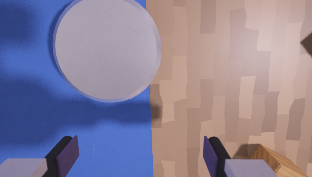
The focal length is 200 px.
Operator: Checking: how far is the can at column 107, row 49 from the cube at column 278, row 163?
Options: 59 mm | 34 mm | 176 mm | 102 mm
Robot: 176 mm
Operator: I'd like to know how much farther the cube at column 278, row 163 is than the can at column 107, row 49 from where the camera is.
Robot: 25 mm
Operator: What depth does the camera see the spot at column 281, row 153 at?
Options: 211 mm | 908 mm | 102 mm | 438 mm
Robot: 211 mm
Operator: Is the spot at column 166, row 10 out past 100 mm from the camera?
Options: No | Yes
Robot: Yes
